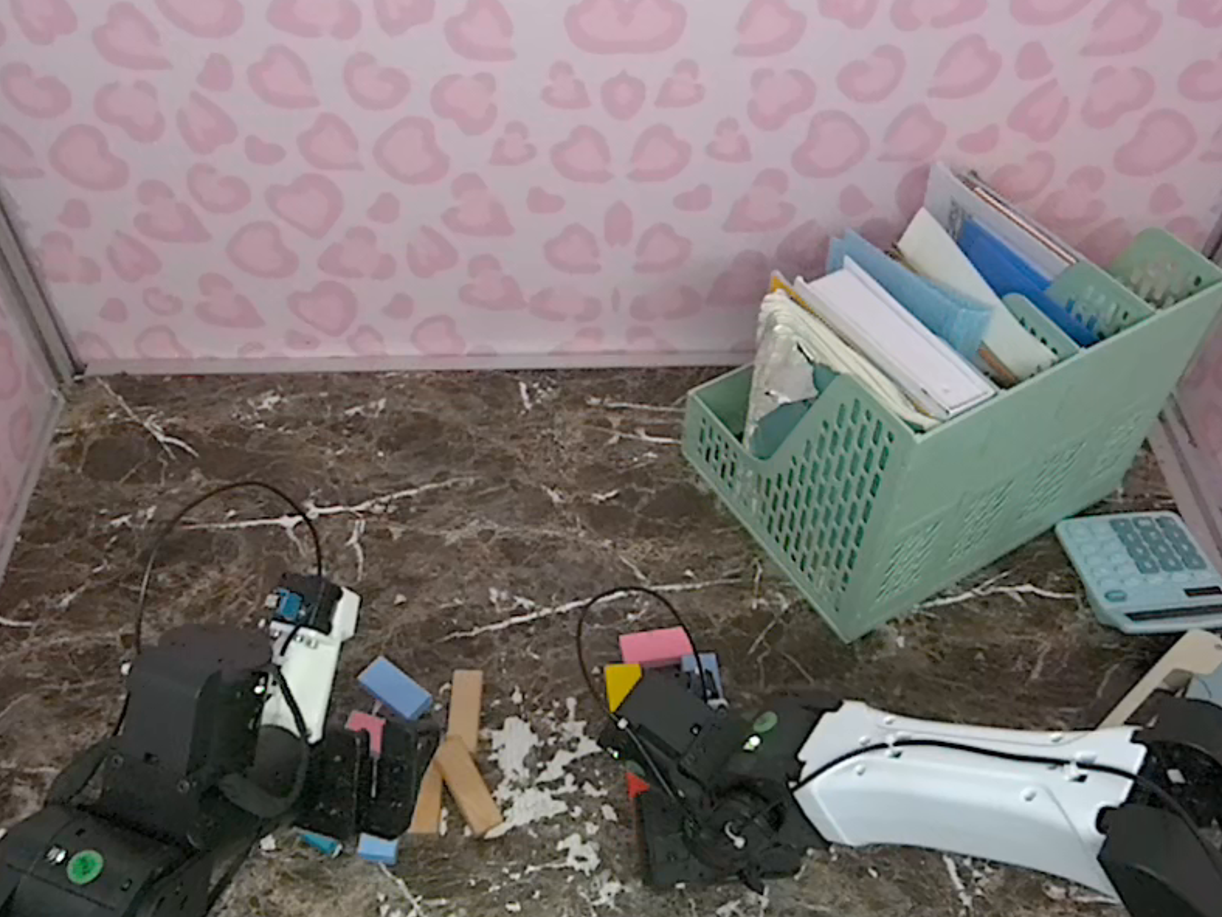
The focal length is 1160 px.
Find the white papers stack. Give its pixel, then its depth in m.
(816, 321), 0.897 m
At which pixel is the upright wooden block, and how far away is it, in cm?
(467, 681), 98.6 cm
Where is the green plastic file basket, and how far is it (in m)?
(875, 517), 0.896 m
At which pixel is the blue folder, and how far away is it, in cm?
(1007, 267), 99.5 cm
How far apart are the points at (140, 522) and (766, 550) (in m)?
0.599
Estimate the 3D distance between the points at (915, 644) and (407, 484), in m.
0.497
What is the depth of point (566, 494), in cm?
113.1
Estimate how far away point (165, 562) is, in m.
1.088
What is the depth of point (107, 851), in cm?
53.3
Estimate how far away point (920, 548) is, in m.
0.949
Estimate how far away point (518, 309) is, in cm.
122.9
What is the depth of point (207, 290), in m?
1.211
